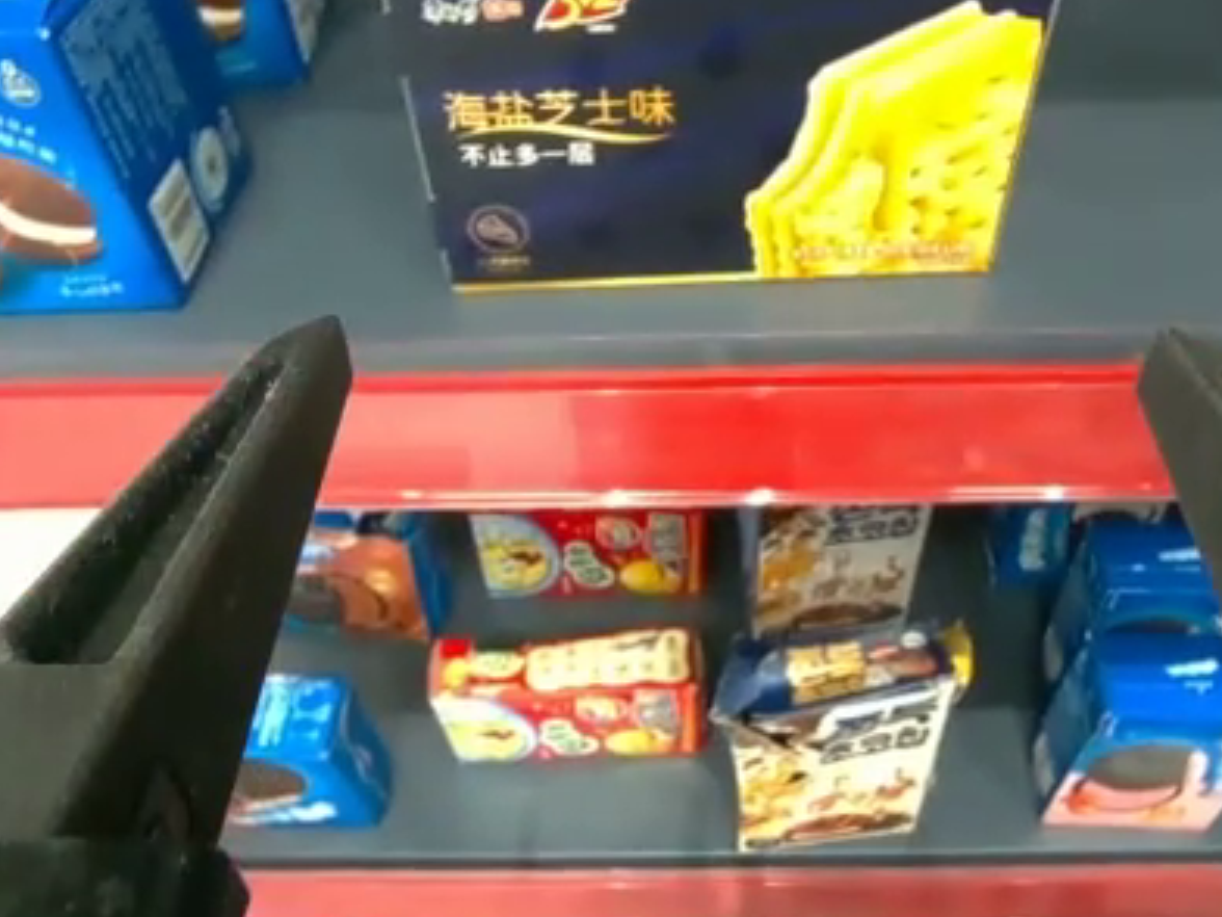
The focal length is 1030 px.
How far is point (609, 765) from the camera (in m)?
0.60
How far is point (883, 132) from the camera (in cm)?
26.3
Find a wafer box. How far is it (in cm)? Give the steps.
Location: (721, 54)
Edge pixels: (403, 83), (1035, 69)
Size in the image = √((1035 − 403)² + (83 − 69)²) = 632 px
Actual size ≈ 15.6 cm
Distance = focal length × actual size / size in the image = 1030 × 15.6 / 632 = 25.4 cm
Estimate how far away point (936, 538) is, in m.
0.70
